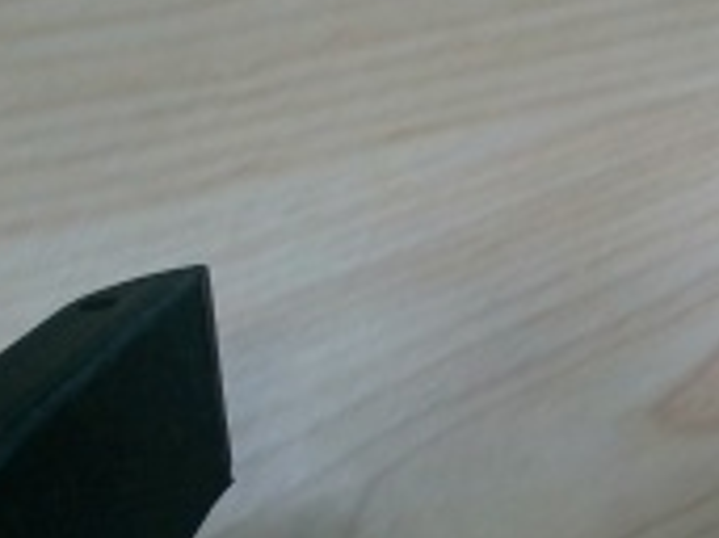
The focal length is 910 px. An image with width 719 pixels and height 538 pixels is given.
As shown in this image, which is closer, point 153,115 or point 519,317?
point 519,317

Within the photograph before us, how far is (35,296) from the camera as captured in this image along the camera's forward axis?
0.133 metres

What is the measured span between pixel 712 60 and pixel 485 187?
0.048m

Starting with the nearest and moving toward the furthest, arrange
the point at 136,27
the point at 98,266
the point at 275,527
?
the point at 275,527 < the point at 98,266 < the point at 136,27

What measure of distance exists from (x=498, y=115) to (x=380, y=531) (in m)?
0.067

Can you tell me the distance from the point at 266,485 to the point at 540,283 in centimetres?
4.5

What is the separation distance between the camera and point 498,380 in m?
0.121

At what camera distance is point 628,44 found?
150 mm

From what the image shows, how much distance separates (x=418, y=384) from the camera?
0.122 meters

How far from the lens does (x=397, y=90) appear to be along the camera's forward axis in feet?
0.486

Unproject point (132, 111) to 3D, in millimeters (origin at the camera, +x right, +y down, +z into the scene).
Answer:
(-33, -24, 149)

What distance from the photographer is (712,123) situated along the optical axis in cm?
14.0

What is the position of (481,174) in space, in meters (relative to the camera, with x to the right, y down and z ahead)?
(0.019, -0.014, 0.139)

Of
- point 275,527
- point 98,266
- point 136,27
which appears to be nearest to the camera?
point 275,527

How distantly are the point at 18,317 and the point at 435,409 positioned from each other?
0.184 ft

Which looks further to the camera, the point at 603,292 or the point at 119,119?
the point at 119,119

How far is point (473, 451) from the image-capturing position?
4.59 inches

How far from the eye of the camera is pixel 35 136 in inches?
5.81

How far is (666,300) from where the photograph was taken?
0.411 feet

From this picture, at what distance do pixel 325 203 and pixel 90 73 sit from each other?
0.145 feet

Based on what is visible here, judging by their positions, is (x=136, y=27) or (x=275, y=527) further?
(x=136, y=27)

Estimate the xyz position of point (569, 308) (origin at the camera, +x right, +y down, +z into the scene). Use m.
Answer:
(0.030, 0.006, 0.126)
